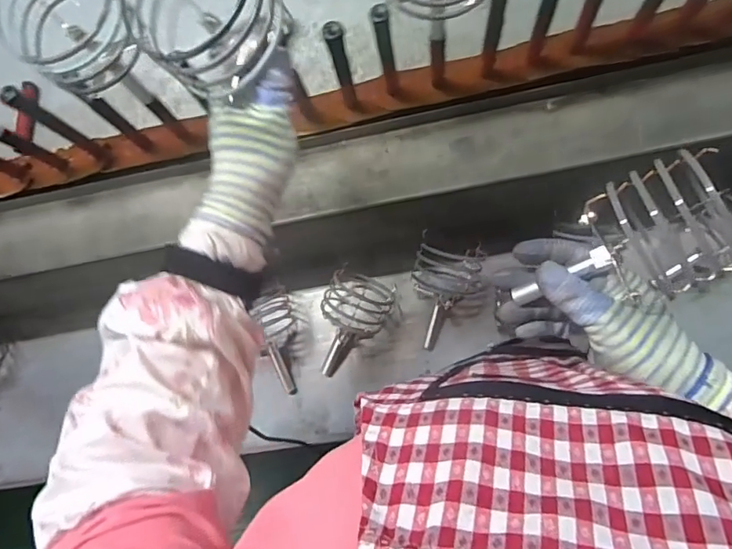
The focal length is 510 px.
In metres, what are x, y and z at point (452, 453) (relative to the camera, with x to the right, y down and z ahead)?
(0.045, 0.093, 0.264)

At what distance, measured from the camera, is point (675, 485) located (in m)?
0.232

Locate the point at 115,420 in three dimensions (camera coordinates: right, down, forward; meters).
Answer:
(-0.155, 0.090, 0.313)

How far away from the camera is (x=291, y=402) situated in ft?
2.411

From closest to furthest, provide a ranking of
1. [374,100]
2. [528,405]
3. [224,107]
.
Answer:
1. [528,405]
2. [224,107]
3. [374,100]

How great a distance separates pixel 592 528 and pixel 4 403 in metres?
0.877

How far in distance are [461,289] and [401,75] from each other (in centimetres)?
30.0

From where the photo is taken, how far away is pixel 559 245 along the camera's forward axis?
38.9cm

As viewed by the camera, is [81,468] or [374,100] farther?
[374,100]

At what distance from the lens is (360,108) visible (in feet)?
1.899

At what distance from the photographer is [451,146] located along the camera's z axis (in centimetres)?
58.3

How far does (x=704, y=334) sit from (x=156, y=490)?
2.282ft

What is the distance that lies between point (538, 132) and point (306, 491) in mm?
452

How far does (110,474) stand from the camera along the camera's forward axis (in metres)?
0.303

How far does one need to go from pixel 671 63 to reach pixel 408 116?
11.22 inches

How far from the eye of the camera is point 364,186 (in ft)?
1.941

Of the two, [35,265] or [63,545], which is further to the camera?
[35,265]

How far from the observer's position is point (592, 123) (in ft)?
1.830

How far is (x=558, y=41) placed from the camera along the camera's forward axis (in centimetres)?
56.3

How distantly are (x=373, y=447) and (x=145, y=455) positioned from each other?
0.147m

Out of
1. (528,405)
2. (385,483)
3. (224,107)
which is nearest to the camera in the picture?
(385,483)

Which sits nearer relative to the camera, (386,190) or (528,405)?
(528,405)

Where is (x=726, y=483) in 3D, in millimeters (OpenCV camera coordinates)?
(166, 96, 233)
